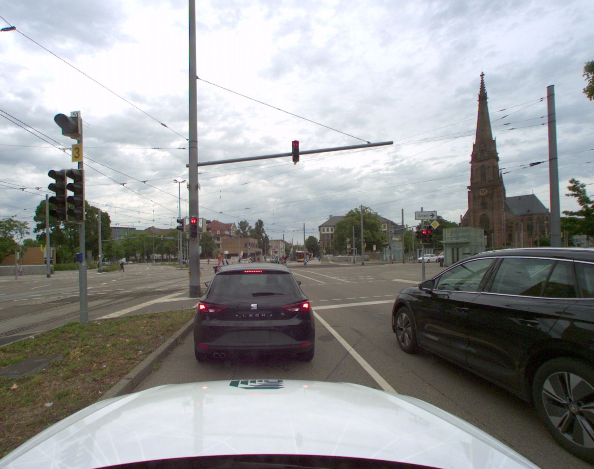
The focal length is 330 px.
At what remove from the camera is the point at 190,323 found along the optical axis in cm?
682

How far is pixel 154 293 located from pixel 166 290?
1.58 m

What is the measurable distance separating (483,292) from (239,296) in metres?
2.85

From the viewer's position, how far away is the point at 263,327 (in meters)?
4.14

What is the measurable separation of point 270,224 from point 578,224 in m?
26.0

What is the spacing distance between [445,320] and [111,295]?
14713mm

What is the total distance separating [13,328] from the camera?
22.9ft

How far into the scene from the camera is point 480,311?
3789 mm

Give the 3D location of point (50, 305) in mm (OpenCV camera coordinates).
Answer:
(-9186, 2566, 10836)

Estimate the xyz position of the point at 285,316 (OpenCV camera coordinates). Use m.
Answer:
(-0.18, 1.07, 4.23)

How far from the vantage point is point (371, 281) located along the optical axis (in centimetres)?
2173

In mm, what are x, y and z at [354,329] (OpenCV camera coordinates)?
(1145, 1987, 6991)

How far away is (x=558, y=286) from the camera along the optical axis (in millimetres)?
4284

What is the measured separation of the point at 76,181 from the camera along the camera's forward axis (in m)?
6.48

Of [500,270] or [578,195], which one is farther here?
[578,195]

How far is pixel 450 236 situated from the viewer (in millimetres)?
39318

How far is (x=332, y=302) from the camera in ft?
37.6

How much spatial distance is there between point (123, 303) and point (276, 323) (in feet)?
32.5

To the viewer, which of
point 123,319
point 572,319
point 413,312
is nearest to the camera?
point 572,319

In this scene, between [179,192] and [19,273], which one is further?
[179,192]

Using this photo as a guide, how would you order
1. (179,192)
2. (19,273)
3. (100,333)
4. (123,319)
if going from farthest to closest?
(179,192) → (19,273) → (123,319) → (100,333)

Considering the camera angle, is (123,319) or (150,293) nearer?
(123,319)

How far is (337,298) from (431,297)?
8.08 m
